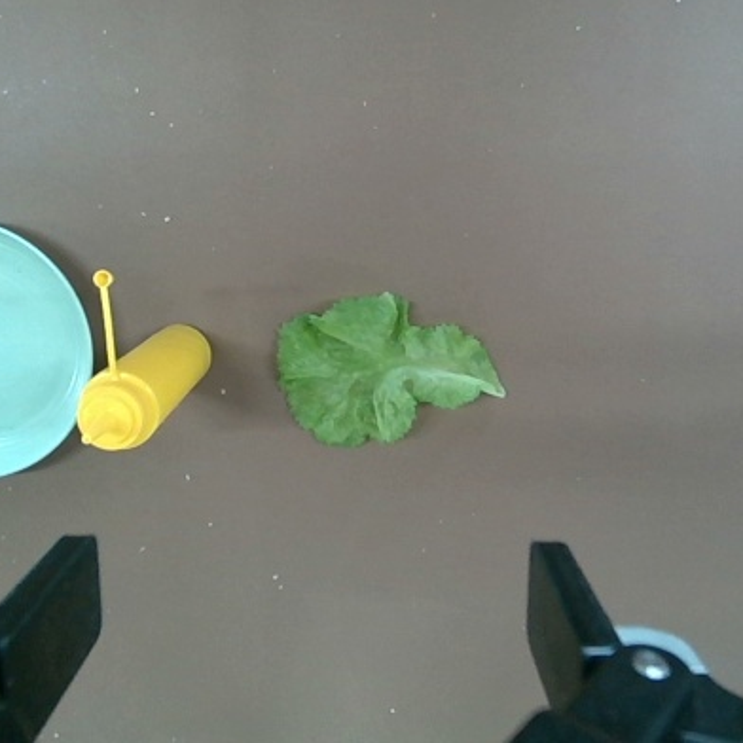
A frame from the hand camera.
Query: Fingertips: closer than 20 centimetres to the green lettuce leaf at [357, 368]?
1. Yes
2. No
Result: 2.
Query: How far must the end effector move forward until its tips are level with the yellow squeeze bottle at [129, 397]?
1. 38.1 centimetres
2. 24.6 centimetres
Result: 2.
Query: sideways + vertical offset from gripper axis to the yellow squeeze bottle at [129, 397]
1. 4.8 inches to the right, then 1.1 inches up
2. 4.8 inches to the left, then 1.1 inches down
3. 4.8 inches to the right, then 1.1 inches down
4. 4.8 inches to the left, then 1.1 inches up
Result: 2.
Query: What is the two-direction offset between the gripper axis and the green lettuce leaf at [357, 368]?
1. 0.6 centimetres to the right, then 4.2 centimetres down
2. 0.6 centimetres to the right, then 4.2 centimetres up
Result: 1.
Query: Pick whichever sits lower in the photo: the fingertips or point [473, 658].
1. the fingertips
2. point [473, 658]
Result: 2.
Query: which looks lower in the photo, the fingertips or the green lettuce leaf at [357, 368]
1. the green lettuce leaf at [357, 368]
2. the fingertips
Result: 2.
